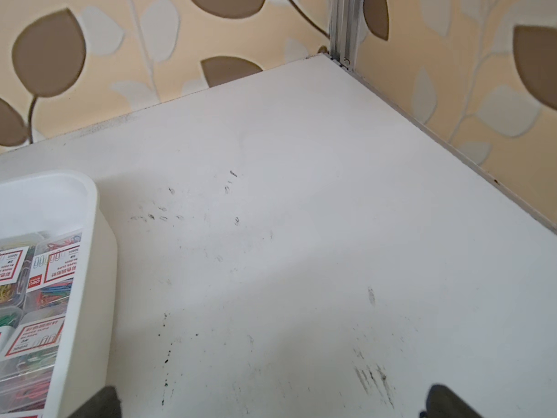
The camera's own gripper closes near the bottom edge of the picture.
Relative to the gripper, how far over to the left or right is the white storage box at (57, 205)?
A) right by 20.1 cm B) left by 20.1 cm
B)
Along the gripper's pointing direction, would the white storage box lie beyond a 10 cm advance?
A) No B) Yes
B)
